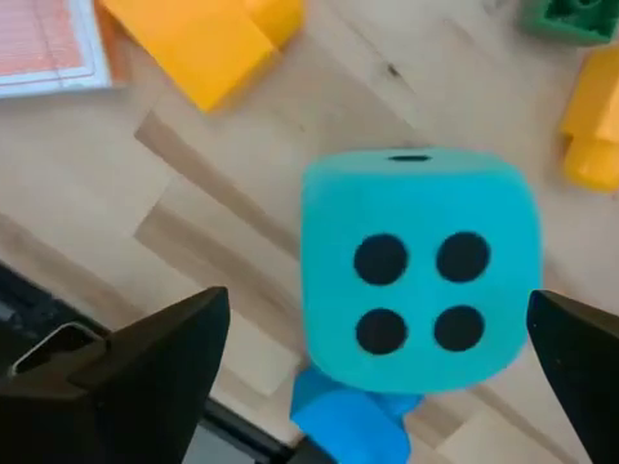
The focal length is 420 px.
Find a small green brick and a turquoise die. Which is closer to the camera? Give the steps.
Small green brick: at (578, 21), depth: about 16.4 cm
Turquoise die: at (423, 249), depth: about 12.9 cm
Compare the depths: 12.9 < 16.4
Closer to the camera: turquoise die
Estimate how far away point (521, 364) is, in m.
0.231
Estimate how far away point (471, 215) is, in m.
0.127
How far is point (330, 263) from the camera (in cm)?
13.0
